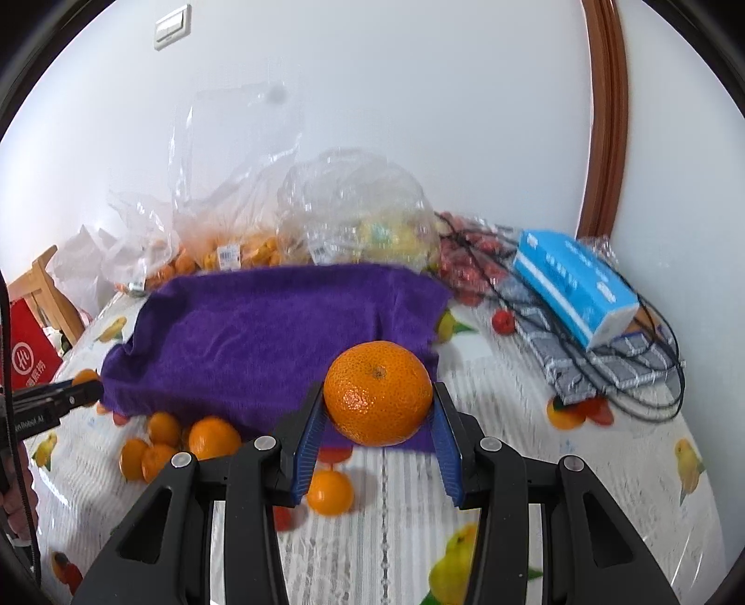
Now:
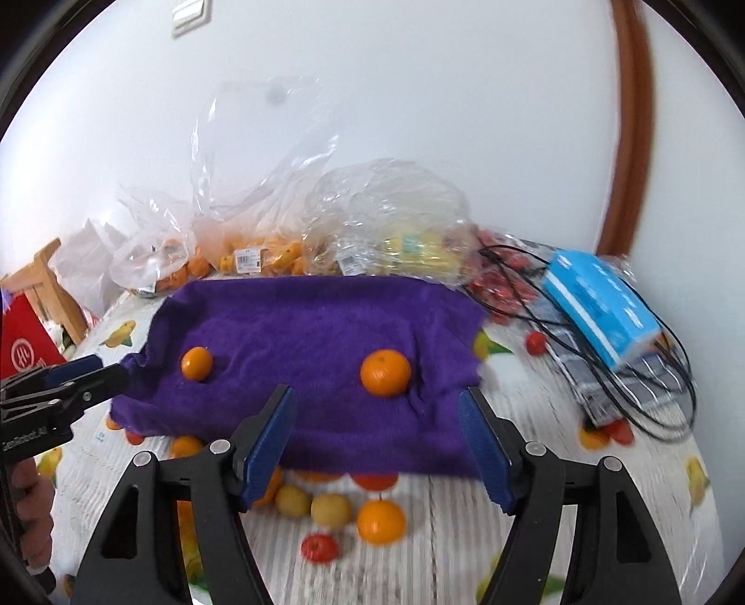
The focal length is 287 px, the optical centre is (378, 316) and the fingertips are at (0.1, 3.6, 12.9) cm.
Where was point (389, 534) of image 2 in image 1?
[334, 503]
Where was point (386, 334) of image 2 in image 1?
[352, 317]
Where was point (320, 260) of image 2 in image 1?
[293, 252]
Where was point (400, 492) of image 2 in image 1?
[353, 466]
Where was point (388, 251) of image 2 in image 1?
[354, 238]
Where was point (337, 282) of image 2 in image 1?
[308, 271]
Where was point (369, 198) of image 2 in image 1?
[333, 190]
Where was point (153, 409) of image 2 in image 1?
[138, 391]
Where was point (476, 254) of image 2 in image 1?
[445, 239]
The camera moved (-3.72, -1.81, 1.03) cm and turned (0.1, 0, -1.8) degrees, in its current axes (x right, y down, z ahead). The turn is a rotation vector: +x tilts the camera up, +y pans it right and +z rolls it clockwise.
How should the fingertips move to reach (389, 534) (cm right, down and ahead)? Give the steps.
In image 1: (334, 503)
Lens distortion: too large to triangulate
Estimated depth ≈ 13.9 cm
Right of the camera ≈ 0.7 cm
Down from the camera ≈ 13.4 cm
From the fingertips = (right, down, depth) - fingertips = (0.7, 13.4, 13.9) - (0.1, 3.6, 12.9) = (0.6, 9.8, 1.0) cm
Between the fingers? no
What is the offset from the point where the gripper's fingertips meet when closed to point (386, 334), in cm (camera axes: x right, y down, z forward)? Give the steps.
In image 1: (352, 317)
Lens distortion: small
With the camera's turn undone = (352, 317) rotated by (-0.1, 0, 1.8) degrees = (352, 317)
Shift in x = 352 - 386 = -34 px
Pixels from centre = 352 - 378 = -26 px
Depth = (focal length · move right - pixels from centre · move ahead) / shift = (287 · (-3.72) - (-26) · 1.03) / (-34) = (-1067.64 - (-26.78)) / (-34) = -1040.86 / (-34) = 30.6 cm
Right of the camera = (x - centre x) · depth / focal length = (386 - 378) · 30.6 / 287 = 0.9 cm
Down from the camera = (y - centre y) · depth / focal length = (334 - 316) · 30.6 / 287 = 1.9 cm
From the fingertips = (right, down, depth) - fingertips = (0.9, 1.9, 30.6) - (0.1, 3.6, 12.9) = (0.8, -1.7, 17.7) cm
Between the fingers? no
